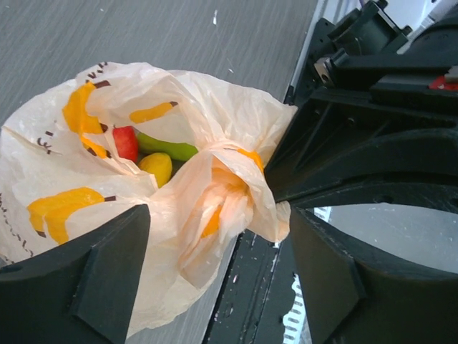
1. Tell me how far the end effector's fingertips are from the bag at (64, 184). (Unit: centimetres) Round it. Number only.
9
